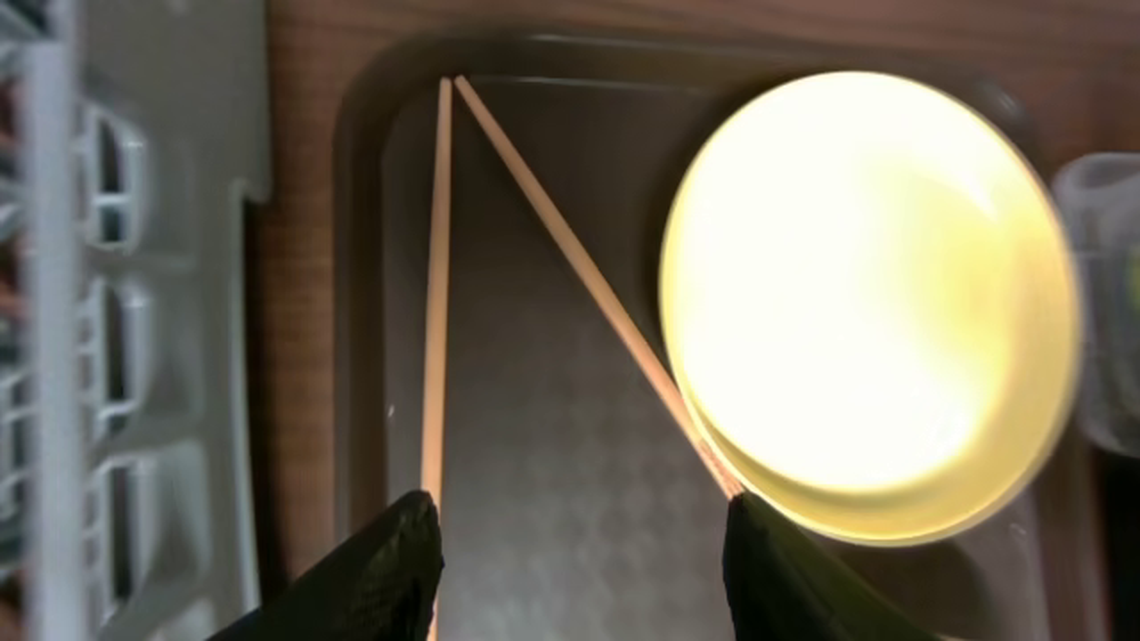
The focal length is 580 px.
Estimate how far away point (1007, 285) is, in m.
0.253
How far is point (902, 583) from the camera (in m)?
0.241
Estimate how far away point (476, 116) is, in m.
0.224
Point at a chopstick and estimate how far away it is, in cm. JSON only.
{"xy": [547, 212], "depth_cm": 22.6}
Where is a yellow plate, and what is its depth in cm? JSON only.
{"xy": [873, 314], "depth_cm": 24.7}
